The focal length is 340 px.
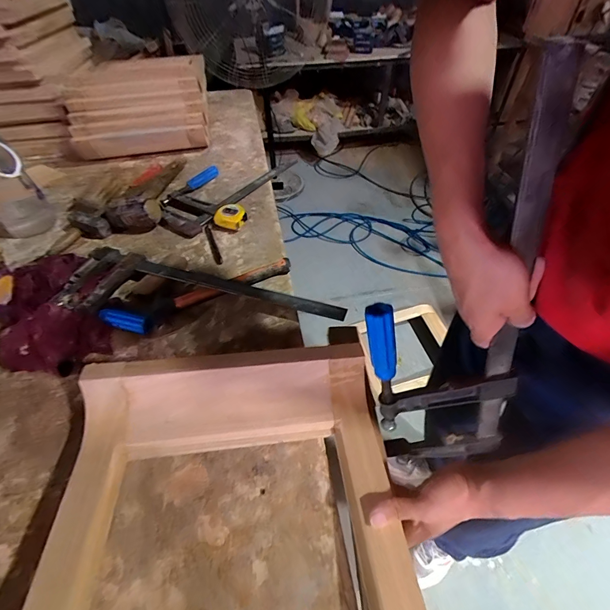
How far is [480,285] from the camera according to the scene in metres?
0.31

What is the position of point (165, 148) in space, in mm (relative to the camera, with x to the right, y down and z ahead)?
(-430, -480, 1030)

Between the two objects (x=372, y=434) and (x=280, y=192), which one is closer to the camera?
(x=372, y=434)

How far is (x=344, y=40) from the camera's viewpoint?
230.4 centimetres

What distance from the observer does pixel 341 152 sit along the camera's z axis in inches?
104.87

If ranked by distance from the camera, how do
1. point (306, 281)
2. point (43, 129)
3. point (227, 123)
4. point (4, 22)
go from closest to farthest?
point (4, 22) → point (43, 129) → point (227, 123) → point (306, 281)

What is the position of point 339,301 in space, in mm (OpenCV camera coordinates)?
(167, -16, 1641)

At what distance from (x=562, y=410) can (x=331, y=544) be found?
33.1 centimetres

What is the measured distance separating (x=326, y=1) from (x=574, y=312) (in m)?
2.56

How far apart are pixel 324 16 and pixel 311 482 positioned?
2659mm

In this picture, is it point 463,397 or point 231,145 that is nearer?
point 463,397

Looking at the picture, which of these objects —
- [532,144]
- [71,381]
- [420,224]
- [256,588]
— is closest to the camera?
[532,144]

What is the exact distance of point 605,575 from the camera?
0.95 m

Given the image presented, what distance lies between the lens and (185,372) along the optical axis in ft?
1.43

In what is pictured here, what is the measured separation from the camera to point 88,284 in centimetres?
63.2

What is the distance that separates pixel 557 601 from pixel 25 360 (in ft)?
4.54

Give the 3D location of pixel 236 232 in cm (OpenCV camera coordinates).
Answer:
(-15.9, -17.0, 78.3)

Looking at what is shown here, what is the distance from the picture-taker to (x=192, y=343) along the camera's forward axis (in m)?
0.58

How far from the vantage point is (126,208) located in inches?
28.93

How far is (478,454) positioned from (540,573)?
82.8cm

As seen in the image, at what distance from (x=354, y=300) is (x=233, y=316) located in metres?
1.11

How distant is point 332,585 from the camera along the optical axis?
0.36 metres

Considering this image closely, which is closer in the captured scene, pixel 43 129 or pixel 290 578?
pixel 290 578
